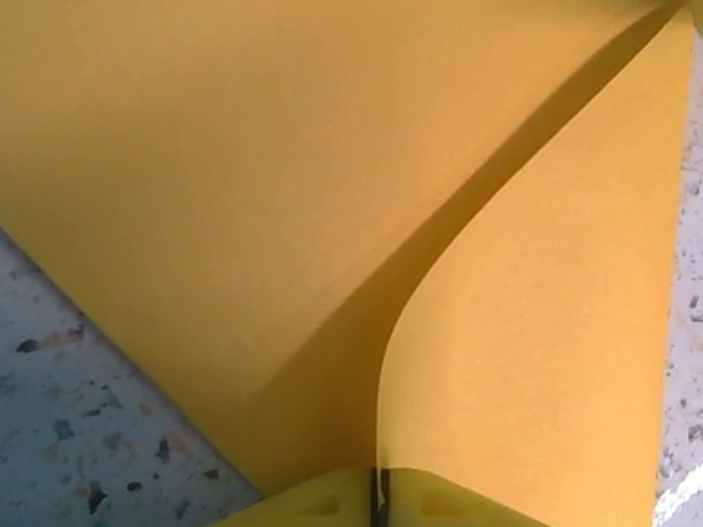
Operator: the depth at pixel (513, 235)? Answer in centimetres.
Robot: 10.0 centimetres.
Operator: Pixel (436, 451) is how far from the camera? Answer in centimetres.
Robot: 9.7 centimetres.
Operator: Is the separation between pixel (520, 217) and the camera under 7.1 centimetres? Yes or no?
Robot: No.
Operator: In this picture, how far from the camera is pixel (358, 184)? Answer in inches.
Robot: 3.6 inches.
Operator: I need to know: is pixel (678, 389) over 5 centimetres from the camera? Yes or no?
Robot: Yes.
